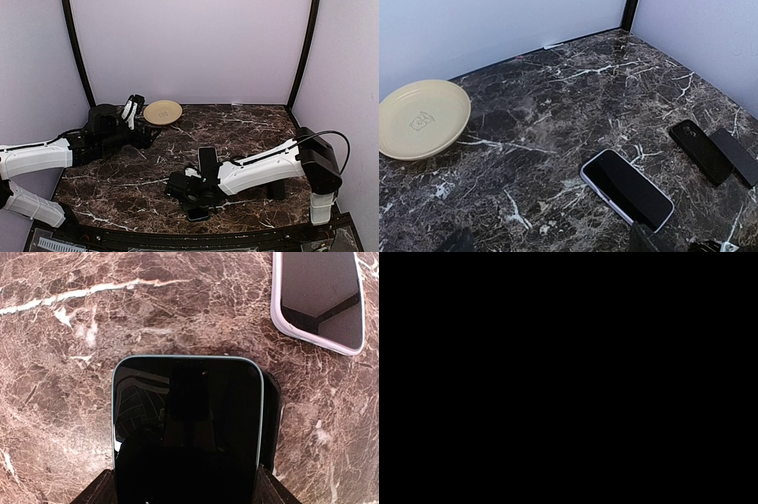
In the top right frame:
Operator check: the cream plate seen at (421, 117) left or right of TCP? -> left
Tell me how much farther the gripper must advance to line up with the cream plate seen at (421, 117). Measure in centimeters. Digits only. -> 31.9
